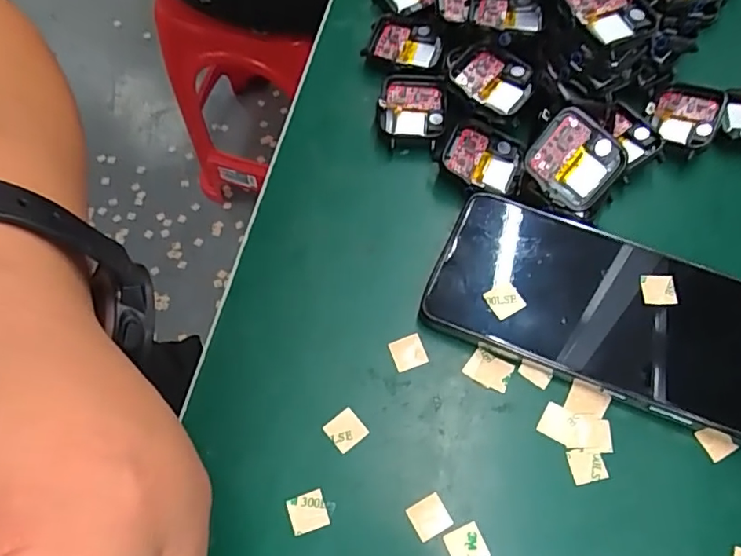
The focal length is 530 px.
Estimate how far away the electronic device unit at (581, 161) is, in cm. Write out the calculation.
Edge pixels: (604, 128), (546, 197)
Physical size ≈ 4.4 cm
Size in pixels = √((604 - 546)² + (197 - 128)²) = 90 px
Distance from the camera = focal length × physical size / size in pixels = 530 × 4.4 / 90 = 25.9 cm
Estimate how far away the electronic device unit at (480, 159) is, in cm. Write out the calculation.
Edge pixels: (444, 146), (519, 178)
Physical size ≈ 4.3 cm
Size in pixels = √((519 - 444)² + (178 - 146)²) = 82 px
Distance from the camera = focal length × physical size / size in pixels = 530 × 4.3 / 82 = 27.8 cm
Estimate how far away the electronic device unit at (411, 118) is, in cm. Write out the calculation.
Edge pixels: (394, 75), (394, 149)
Physical size ≈ 4.1 cm
Size in pixels = 149 - 75 = 74 px
Distance from the camera = focal length × physical size / size in pixels = 530 × 4.1 / 74 = 29.4 cm
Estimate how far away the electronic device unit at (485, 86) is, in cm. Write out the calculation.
Edge pixels: (455, 60), (526, 101)
Physical size ≈ 4.3 cm
Size in pixels = √((526 - 455)² + (101 - 60)²) = 82 px
Distance from the camera = focal length × physical size / size in pixels = 530 × 4.3 / 82 = 27.8 cm
